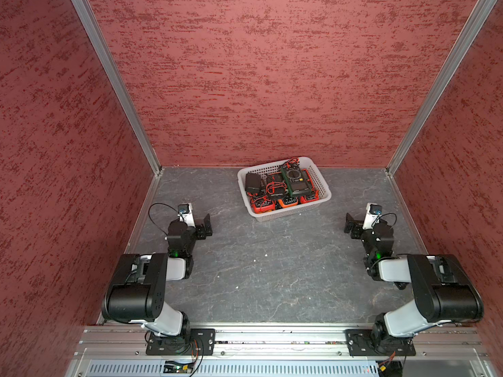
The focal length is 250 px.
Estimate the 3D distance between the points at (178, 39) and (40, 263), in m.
0.767
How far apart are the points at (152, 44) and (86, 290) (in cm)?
83.3
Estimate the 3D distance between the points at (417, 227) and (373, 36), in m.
0.785
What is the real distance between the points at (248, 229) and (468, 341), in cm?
81.3
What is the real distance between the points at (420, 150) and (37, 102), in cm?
131.7
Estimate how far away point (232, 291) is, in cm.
85.3
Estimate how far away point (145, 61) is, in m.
0.875
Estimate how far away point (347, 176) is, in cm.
121.6
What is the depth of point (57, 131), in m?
0.672
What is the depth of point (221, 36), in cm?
80.0
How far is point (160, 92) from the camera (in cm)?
95.7
